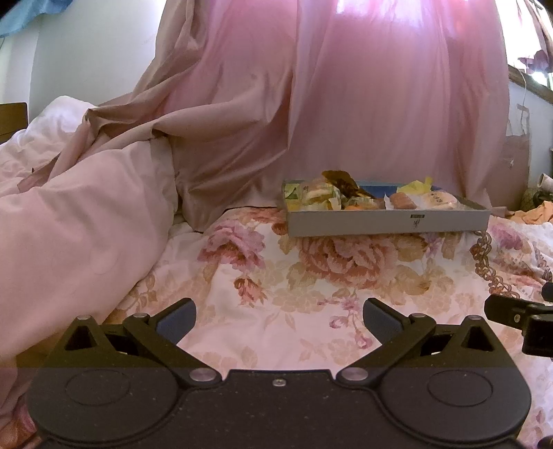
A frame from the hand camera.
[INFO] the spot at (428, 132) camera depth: 0.580 m
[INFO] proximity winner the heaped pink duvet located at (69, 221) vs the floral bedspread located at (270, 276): the heaped pink duvet
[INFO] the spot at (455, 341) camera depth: 0.062 m
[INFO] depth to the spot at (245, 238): 0.390 m
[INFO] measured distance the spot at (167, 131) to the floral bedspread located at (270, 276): 0.287 m
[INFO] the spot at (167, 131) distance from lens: 0.371 m
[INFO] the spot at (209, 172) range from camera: 0.496 m
